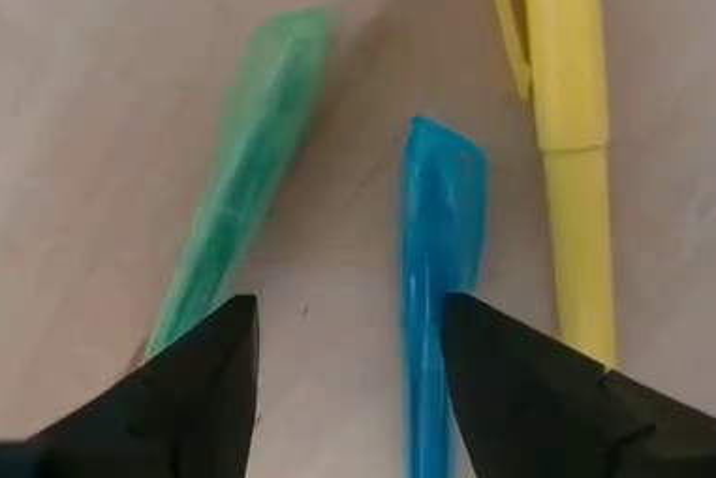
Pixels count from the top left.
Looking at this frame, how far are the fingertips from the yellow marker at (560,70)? 5.6 centimetres
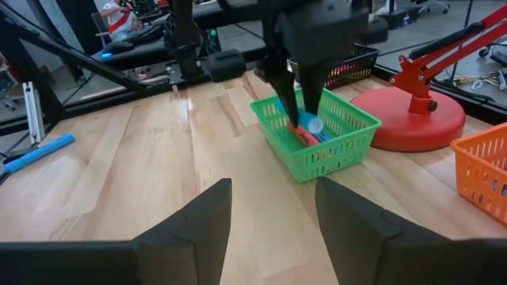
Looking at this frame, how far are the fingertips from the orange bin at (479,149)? 25.0 centimetres
